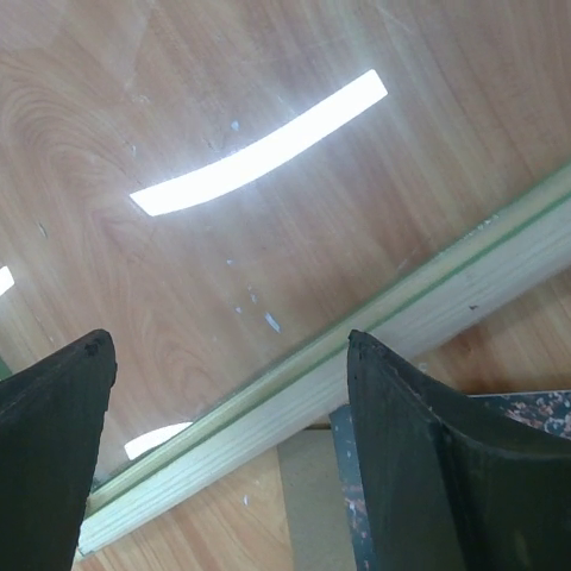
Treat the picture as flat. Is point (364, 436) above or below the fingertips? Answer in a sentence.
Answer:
In the picture, point (364, 436) is below the fingertips.
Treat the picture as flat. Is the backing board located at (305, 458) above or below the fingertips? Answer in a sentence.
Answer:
The backing board located at (305, 458) appears below the fingertips in the picture.
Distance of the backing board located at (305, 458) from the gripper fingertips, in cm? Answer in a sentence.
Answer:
Right now, the backing board located at (305, 458) is 7.2 cm from the gripper tips.
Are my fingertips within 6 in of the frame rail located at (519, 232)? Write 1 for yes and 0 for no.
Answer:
1
